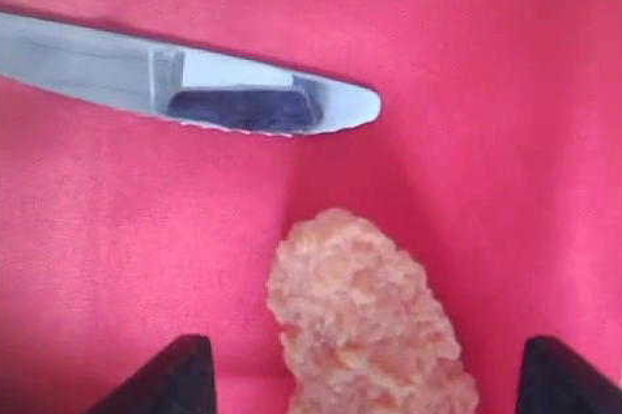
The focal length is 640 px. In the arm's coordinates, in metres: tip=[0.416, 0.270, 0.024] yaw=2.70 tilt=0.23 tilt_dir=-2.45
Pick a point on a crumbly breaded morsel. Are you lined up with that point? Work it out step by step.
Crumbly breaded morsel: pixel (369, 351)
Spot straight below the gripper: (363, 354)
Offset right in the picture ~ 0.001 m
Offset up in the picture ~ 0.000 m
Picture right, in the arm's axes = (cos(yaw), sin(yaw)) = (cos(2.70), sin(2.70)) = (-0.904, 0.427)
Picture up, in the arm's axes = (-sin(yaw), cos(yaw)) = (-0.427, -0.904)
Move = offset right * picture right + offset up * picture up = 0.001 * (-0.904, 0.427) + 0.000 * (-0.427, -0.904) = (-0.001, 0.000) m
Target = tip + move = (0.416, 0.270) + (-0.001, 0.000) = (0.415, 0.270) m
Length of the move = sqrt((-0.001)**2 + 0.000**2) = 0.001 m
Lined up (within 0.02 m)? 0.001 < 0.02, so yes
